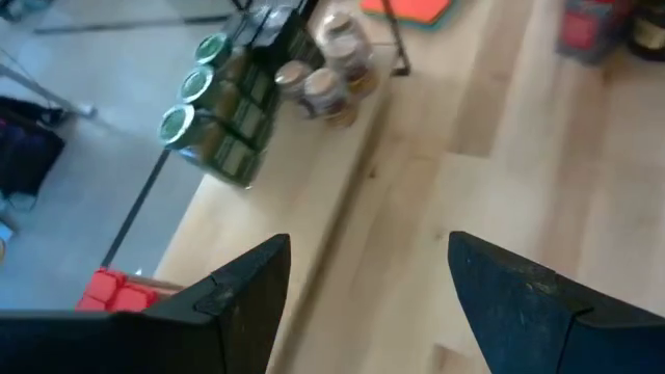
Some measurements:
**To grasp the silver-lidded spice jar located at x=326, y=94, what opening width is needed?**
About 3.7 cm.

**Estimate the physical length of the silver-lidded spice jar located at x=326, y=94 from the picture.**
Approximately 6.4 cm.

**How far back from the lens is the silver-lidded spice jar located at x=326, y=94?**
The camera is 32.1 cm from the silver-lidded spice jar located at x=326, y=94.

